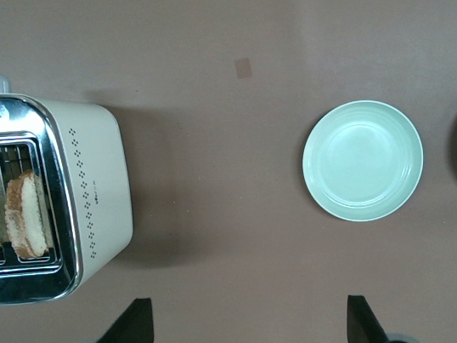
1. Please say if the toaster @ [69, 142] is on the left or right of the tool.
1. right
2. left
2
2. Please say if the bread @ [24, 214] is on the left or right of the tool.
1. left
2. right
1
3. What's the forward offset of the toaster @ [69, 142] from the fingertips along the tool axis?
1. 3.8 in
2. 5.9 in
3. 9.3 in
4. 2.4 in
3
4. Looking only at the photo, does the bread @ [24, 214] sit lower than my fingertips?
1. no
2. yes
1
